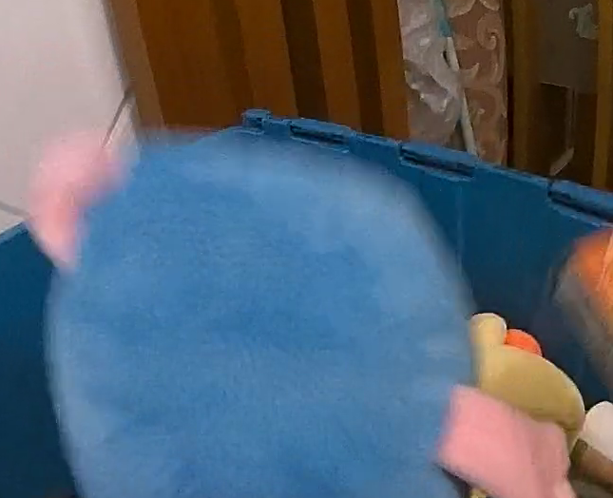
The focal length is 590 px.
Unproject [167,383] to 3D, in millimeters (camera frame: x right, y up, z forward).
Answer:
(-26, -25, 107)

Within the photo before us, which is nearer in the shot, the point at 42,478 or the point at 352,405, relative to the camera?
the point at 352,405

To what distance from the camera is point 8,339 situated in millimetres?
425

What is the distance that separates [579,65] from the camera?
48.12 inches

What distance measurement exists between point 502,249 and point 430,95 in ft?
2.349

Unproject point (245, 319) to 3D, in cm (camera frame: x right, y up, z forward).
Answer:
(-1.2, -1.4, 11.3)

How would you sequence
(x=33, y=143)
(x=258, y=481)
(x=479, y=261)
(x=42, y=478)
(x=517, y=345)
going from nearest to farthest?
(x=258, y=481)
(x=517, y=345)
(x=479, y=261)
(x=42, y=478)
(x=33, y=143)

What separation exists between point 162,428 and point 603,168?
135.6 centimetres

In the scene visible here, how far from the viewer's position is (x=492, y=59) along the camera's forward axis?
1.122 meters

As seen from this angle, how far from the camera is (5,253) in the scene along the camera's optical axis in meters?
0.415

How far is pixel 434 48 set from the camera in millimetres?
1033

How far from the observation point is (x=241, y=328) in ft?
0.367

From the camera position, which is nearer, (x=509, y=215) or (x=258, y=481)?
(x=258, y=481)

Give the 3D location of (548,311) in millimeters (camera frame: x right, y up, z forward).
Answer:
(162, -37, 368)

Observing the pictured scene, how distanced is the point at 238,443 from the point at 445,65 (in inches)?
40.80

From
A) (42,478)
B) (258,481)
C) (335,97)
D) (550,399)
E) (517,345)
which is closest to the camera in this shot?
(258,481)

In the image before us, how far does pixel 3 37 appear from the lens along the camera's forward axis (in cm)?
63.8

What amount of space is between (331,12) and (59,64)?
0.400 metres

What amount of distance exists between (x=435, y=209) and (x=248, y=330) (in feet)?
1.058

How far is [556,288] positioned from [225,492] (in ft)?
1.041

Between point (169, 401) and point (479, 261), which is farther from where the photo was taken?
point (479, 261)

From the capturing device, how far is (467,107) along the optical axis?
111.3 cm

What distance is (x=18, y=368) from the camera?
0.434m
